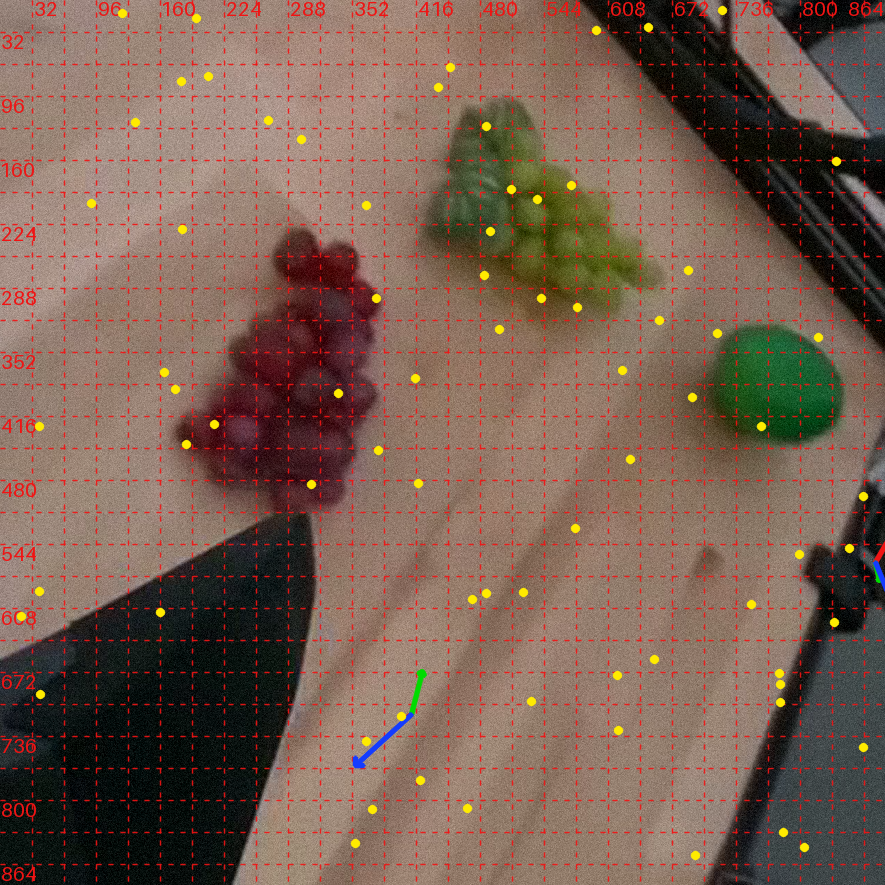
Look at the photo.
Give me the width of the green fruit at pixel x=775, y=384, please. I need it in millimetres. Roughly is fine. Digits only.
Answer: 78
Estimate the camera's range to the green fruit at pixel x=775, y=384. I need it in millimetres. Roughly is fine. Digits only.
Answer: 519
